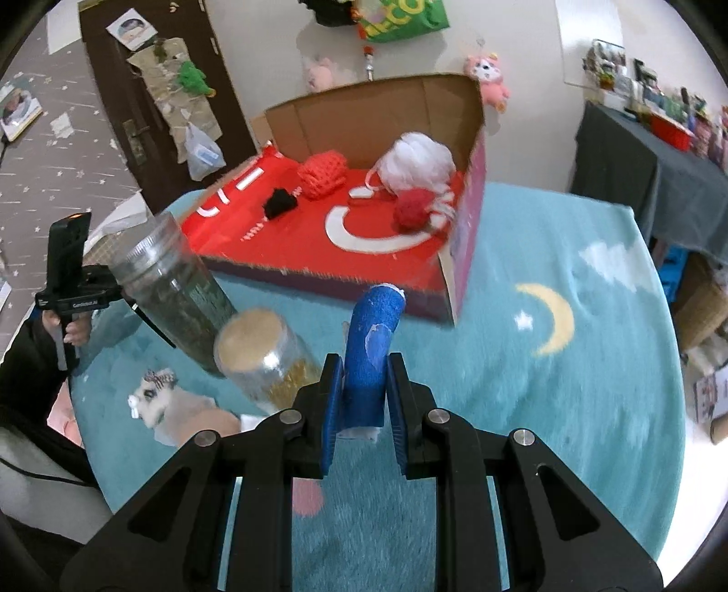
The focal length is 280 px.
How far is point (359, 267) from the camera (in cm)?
25.0
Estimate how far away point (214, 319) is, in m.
0.175
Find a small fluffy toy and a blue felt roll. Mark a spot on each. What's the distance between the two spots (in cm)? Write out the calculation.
Small fluffy toy: at (481, 68), depth ≈ 71.6 cm
Blue felt roll: at (377, 311), depth ≈ 12.3 cm
Gap in the image plane ≈ 92.3 cm
Depth gap = 71.6 - 12.3 = 59.3 cm
Straight-line distance = sqrt(gap in the image plane^2 + depth gap^2) = sqrt(92.3^2 + 59.3^2) = 109.7 cm
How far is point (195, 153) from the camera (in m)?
1.120
